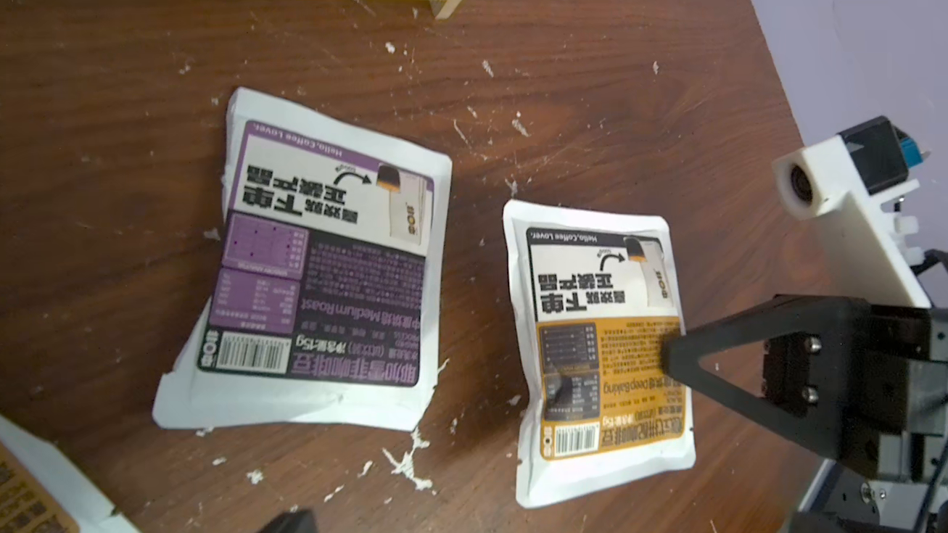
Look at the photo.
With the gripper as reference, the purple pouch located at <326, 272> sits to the left.
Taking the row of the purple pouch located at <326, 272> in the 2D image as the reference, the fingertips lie below it.
